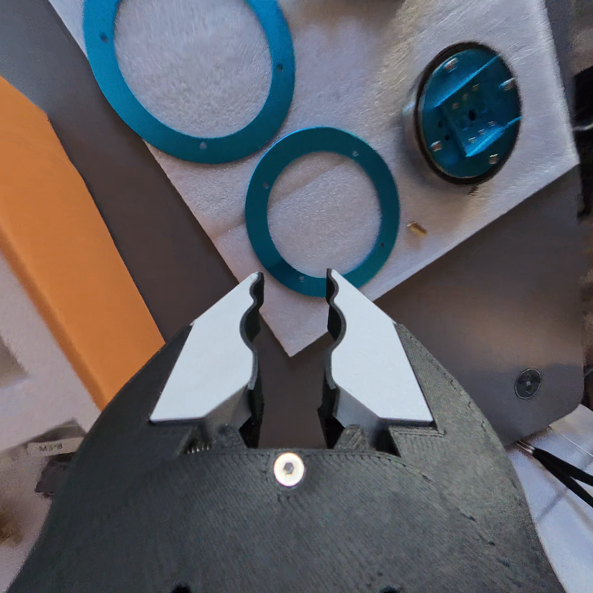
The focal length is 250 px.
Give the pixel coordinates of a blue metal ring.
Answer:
(256, 221)

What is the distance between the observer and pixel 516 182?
21.7 cm

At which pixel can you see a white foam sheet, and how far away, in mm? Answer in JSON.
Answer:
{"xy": [362, 80], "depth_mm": 176}

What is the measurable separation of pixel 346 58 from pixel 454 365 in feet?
0.875

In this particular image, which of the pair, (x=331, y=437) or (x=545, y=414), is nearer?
(x=331, y=437)

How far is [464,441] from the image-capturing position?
5.8cm

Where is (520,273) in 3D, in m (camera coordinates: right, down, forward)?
(0.214, -0.022, 0.238)

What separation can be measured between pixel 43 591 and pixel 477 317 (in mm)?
289

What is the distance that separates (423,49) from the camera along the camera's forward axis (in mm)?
181

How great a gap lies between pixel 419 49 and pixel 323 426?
0.303m

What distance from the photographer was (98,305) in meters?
0.117

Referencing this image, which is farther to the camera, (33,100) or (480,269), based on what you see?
(480,269)

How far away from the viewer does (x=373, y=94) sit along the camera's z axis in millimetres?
179

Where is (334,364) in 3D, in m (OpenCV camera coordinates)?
(0.012, 0.021, 0.078)

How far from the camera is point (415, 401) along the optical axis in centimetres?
6.7

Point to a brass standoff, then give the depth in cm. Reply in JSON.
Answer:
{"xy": [417, 228], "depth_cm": 19.8}

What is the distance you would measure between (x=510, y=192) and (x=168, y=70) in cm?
27.6

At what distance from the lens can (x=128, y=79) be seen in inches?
5.81

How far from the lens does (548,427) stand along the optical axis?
0.981ft

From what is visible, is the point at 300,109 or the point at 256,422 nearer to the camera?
the point at 300,109
